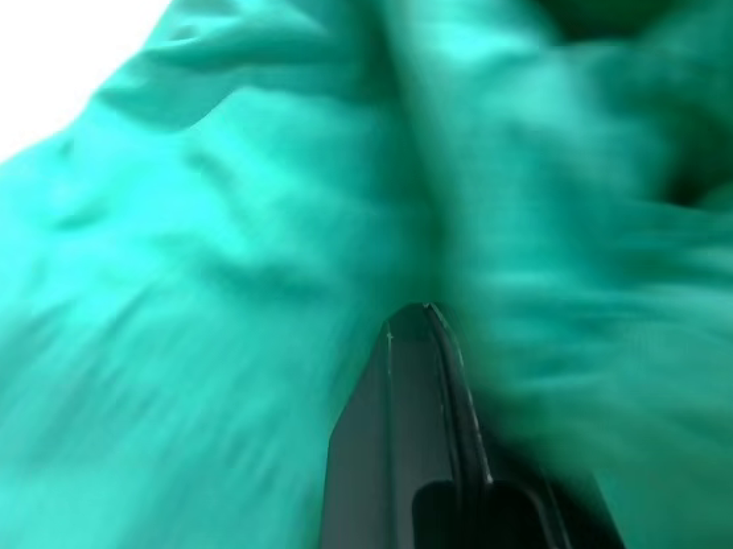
Taking depth into account, what's the distance between the spot at (293, 228) and the spot at (470, 359)? Answer: 48 mm
Give me the range from the camera to the spot at (484, 419). Answer: 66 mm
Who is nearer to the camera, the spot at (470, 359) or the spot at (293, 228)? Answer: the spot at (470, 359)
